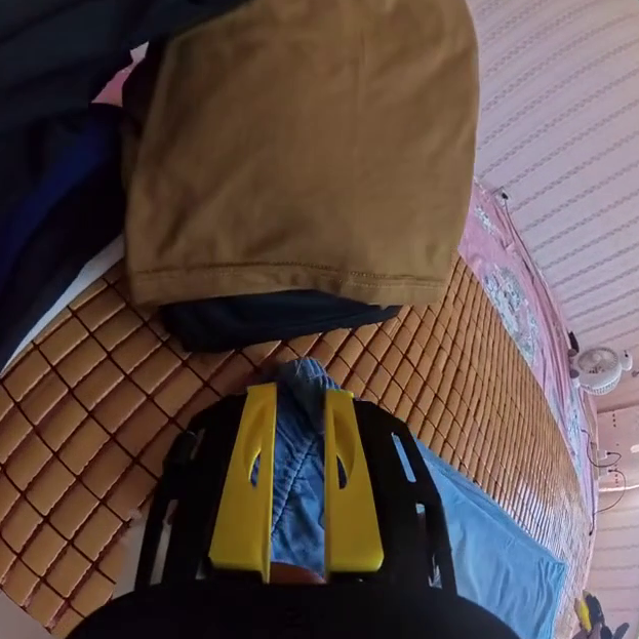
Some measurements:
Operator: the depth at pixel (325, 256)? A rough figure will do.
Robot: about 19 cm
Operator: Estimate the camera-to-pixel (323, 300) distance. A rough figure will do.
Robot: about 24 cm
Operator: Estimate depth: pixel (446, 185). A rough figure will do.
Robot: about 21 cm
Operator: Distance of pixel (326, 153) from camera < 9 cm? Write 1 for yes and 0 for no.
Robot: 0
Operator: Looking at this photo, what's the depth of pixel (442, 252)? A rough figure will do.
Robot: about 23 cm
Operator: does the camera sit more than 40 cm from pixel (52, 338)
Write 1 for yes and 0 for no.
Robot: 0
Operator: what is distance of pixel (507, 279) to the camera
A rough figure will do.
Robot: about 91 cm
